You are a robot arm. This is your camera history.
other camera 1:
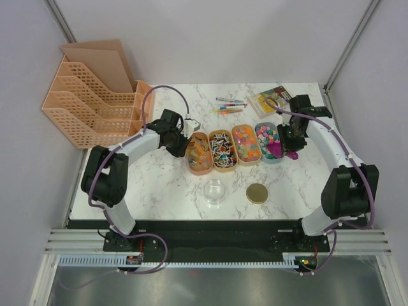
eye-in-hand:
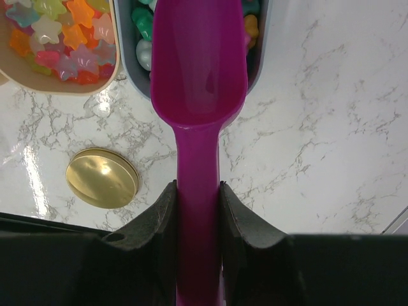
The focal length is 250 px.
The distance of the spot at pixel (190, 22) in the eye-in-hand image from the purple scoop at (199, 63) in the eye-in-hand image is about 2.0 centimeters.
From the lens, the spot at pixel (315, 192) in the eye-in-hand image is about 30.0 centimeters away.
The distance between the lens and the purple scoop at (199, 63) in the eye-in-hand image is 12.1 centimeters.
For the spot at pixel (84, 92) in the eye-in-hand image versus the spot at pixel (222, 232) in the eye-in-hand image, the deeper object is the spot at pixel (84, 92) in the eye-in-hand image.
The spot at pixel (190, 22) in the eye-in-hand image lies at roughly 12.0 centimeters from the camera.
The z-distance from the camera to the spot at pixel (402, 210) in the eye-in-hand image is 31.0 centimeters.
